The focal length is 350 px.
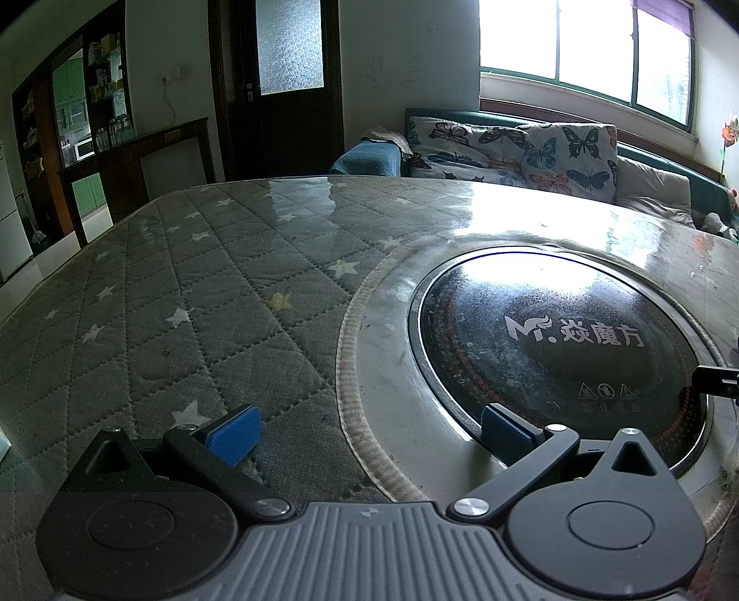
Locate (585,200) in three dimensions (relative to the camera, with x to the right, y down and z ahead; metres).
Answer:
(0.339, -0.200, 0.445)

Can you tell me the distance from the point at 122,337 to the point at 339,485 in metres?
0.198

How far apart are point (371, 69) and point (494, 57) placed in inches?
43.75

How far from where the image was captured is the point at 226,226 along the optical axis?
1.194 feet

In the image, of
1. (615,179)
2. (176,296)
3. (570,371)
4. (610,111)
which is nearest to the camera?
(570,371)

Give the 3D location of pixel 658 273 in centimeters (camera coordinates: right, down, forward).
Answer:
(30.8, -5.8, 27.3)

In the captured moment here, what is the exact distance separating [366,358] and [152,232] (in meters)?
0.368

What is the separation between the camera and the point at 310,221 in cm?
35.5

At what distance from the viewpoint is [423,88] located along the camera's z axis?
5.193 ft

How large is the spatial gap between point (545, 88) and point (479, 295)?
2.589m

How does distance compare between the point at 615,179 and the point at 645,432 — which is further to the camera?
the point at 615,179

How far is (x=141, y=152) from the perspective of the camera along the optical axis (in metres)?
1.444

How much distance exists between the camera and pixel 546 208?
1.301ft

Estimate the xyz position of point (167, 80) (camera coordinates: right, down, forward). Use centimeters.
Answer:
(-144.3, -173.2, 163.2)

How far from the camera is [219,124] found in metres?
1.855

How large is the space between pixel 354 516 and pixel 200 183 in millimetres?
2587

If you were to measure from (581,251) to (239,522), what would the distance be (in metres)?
0.364

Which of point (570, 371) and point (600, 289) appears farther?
point (600, 289)

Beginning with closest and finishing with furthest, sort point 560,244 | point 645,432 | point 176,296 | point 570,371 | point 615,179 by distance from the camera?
point 645,432 → point 570,371 → point 176,296 → point 560,244 → point 615,179

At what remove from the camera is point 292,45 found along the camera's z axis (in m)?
1.753

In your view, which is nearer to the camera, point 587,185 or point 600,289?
point 600,289

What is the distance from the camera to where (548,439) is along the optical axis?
0.288 ft

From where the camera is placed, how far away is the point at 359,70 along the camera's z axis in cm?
156.1
